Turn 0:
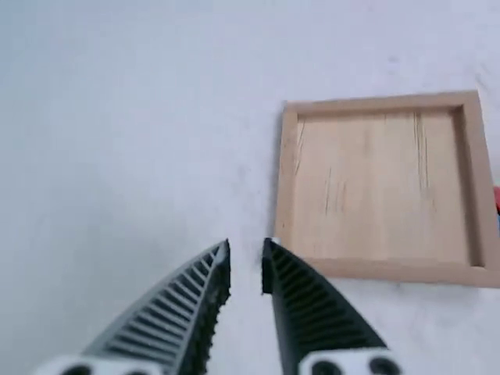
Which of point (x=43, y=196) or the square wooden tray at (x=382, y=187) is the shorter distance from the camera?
The square wooden tray at (x=382, y=187)
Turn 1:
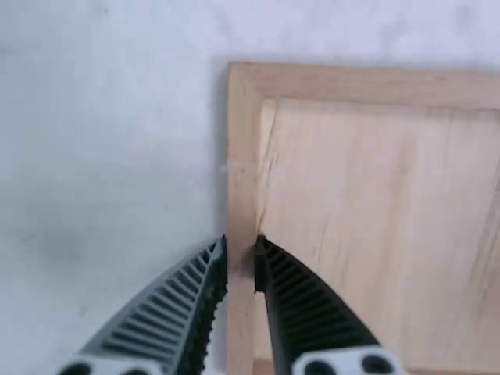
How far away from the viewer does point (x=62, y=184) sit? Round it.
About 5 inches
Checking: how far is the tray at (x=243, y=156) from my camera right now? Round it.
About 5 inches
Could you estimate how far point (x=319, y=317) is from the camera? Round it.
About 4 inches
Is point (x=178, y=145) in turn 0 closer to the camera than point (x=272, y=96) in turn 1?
No
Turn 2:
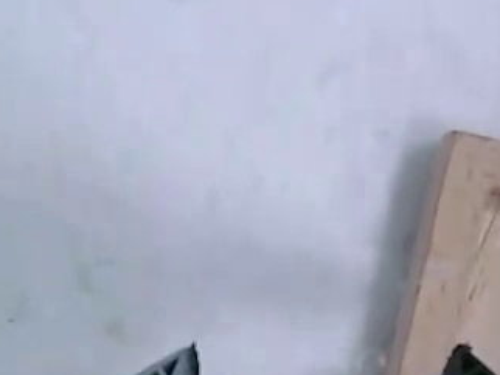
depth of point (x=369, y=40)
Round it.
About 6 inches
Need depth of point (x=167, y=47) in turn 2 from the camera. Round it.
About 6 inches
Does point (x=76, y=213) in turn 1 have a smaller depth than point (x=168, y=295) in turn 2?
Yes
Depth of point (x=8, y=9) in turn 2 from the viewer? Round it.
About 6 inches
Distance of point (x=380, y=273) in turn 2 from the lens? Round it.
About 6 inches
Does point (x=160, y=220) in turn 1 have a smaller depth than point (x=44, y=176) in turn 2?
Yes
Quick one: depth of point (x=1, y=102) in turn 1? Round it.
About 4 inches
